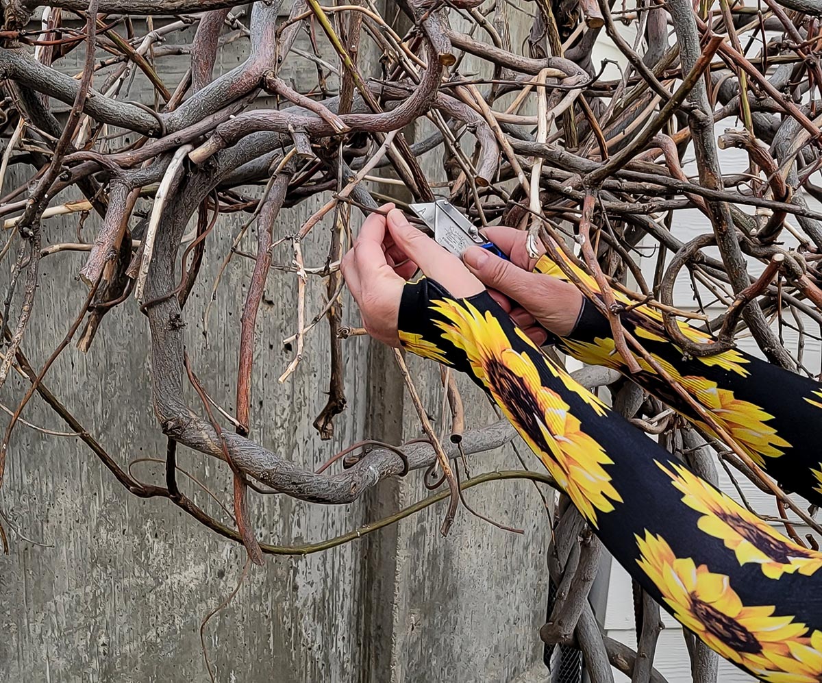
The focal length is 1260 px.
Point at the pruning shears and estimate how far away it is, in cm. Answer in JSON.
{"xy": [453, 227], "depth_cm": 118.7}
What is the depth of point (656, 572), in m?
0.984
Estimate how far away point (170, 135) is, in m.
1.028
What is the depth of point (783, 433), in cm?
112.4
